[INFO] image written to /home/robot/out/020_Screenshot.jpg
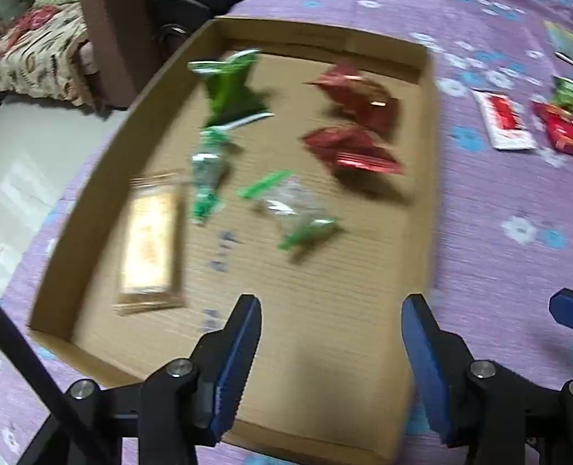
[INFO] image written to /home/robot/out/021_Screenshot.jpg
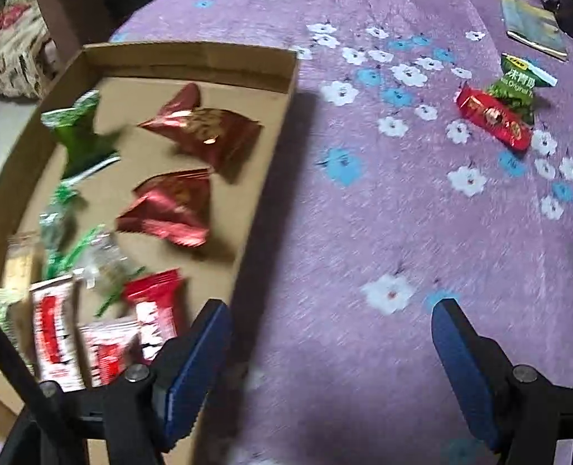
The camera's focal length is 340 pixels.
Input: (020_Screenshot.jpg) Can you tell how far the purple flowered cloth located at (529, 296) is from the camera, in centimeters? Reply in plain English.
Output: I'd say 18.0 cm.
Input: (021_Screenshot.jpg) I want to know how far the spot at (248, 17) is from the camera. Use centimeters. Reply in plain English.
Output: It's about 28.7 cm away.
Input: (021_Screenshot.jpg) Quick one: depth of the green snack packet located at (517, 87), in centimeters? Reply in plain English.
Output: 19.6 cm or so.
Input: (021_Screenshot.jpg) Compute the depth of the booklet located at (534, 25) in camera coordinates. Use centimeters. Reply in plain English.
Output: That's 26.3 cm.
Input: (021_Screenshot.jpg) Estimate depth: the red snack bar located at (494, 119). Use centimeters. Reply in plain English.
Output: That's 20.5 cm.
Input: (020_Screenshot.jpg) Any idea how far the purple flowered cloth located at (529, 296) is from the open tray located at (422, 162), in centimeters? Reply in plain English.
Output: Roughly 11.6 cm.
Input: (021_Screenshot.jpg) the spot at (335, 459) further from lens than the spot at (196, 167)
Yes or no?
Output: no
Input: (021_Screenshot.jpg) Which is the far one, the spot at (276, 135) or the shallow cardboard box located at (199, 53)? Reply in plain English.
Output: The shallow cardboard box located at (199, 53) is deeper.
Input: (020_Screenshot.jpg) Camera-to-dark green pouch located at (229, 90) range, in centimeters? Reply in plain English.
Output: 23.0 cm from the camera.
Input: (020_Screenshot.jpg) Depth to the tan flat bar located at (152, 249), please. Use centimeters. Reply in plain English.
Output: Close to 19.6 cm.
